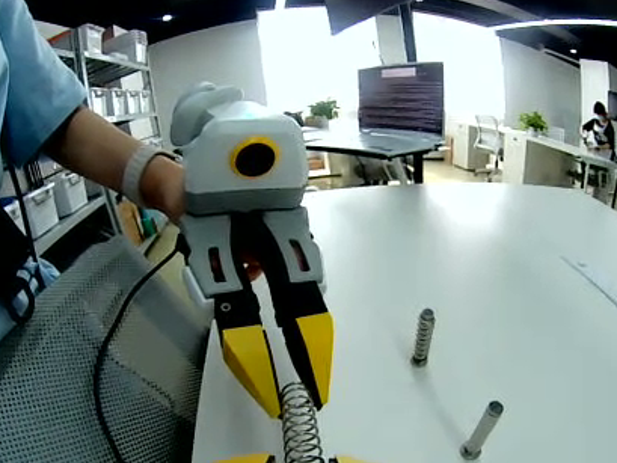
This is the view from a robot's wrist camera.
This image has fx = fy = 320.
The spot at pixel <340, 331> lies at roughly 0.32m from the camera.
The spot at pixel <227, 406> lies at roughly 0.24m from the camera.
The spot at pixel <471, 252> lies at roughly 0.47m from the camera.
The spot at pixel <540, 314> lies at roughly 0.31m from the camera.
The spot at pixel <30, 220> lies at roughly 1.12m from the camera.
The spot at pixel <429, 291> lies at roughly 0.38m from the camera.
